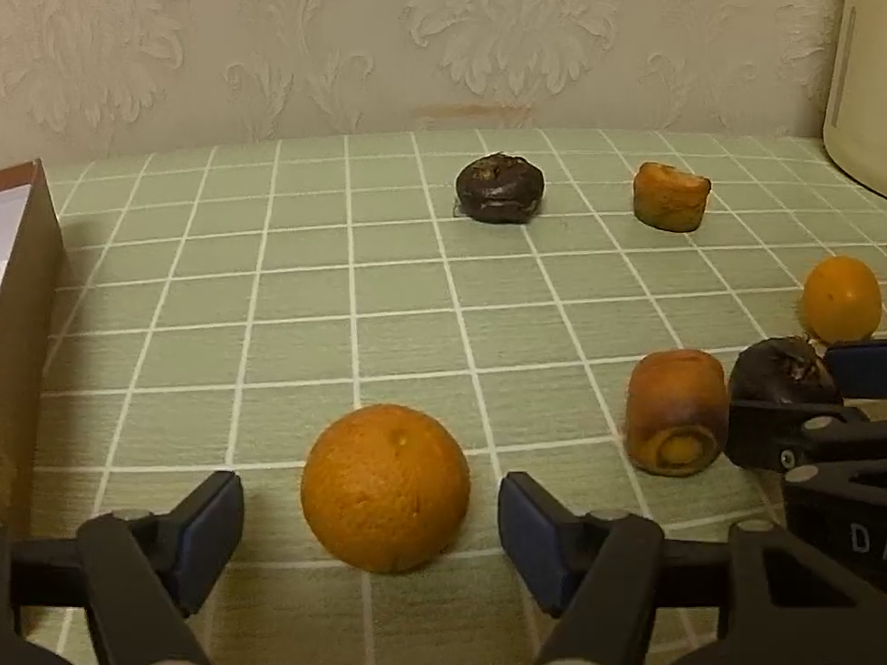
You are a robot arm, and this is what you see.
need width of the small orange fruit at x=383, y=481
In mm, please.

approximately 38 mm

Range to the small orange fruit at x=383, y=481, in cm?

approximately 14.3 cm

